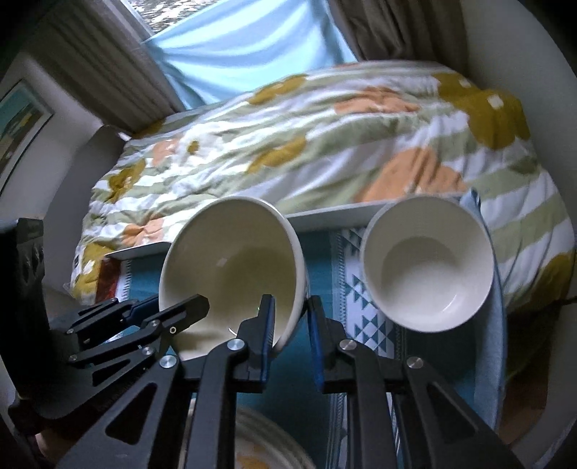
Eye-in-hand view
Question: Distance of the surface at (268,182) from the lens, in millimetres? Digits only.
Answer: 519

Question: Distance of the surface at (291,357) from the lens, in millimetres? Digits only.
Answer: 204

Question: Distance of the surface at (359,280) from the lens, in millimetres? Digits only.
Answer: 212

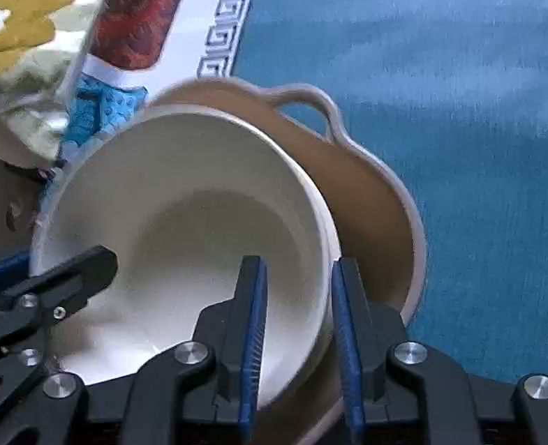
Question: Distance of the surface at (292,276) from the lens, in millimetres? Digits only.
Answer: 153

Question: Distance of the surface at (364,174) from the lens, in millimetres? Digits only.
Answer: 141

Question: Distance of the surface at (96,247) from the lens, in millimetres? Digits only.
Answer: 160

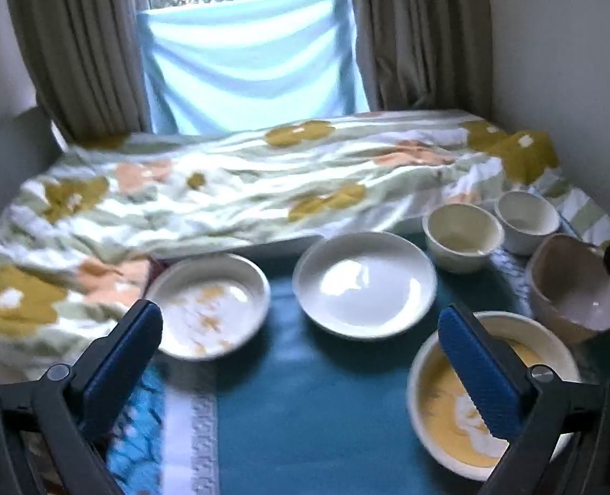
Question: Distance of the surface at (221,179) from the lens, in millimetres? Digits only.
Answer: 1010

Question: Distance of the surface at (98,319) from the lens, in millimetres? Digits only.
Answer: 623

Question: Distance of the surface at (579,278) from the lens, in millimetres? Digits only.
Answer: 354

